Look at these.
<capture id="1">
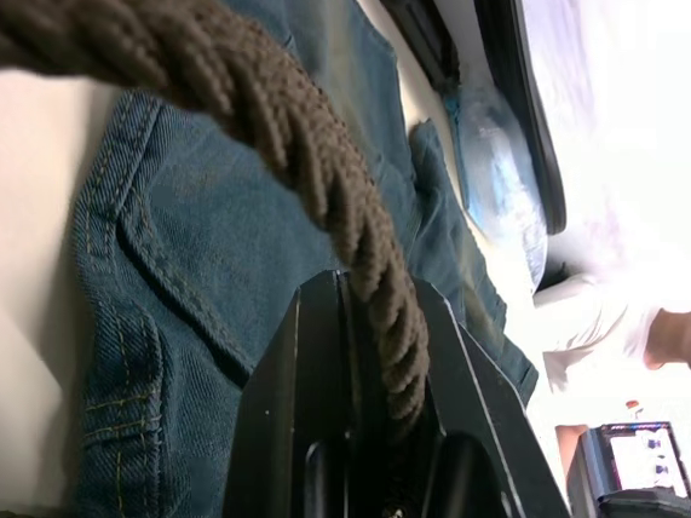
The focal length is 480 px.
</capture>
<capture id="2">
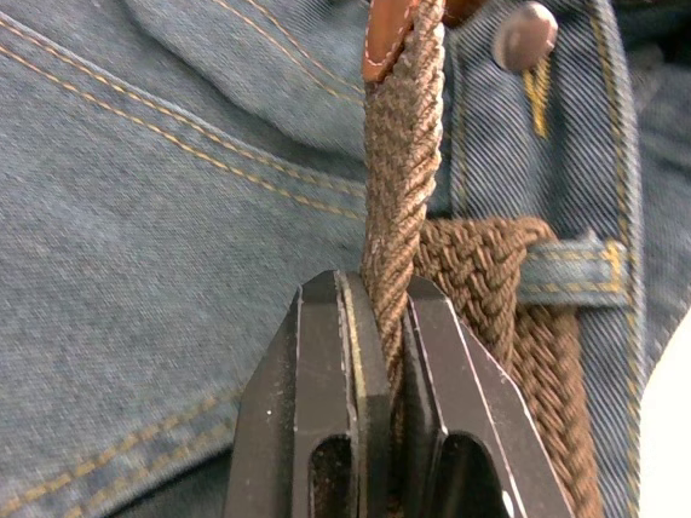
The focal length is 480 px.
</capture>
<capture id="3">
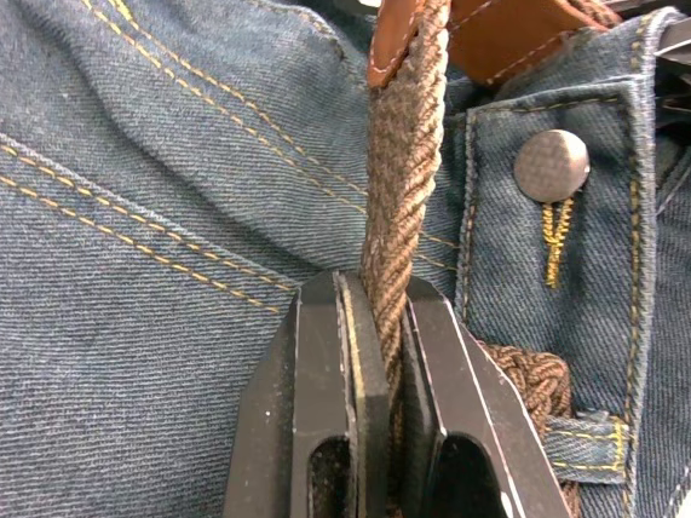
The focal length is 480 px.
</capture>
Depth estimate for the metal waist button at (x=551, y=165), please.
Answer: 10.4 centimetres
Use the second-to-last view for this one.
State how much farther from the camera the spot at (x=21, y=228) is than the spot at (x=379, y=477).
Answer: 4.0 centimetres
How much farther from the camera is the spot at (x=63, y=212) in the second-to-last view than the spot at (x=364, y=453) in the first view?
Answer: 4.7 centimetres
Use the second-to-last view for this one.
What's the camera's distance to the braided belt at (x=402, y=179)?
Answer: 7.3 centimetres
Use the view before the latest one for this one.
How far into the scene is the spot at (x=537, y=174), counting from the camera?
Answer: 11.1 centimetres
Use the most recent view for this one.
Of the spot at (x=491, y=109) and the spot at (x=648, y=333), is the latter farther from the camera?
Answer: No
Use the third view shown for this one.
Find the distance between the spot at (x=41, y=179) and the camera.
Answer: 9.8 centimetres
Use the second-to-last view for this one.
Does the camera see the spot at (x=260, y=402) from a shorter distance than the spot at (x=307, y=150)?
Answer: Yes
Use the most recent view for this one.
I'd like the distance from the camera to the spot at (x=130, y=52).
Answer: 11.2 centimetres
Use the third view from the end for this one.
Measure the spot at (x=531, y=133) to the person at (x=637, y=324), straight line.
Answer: 63.1 centimetres
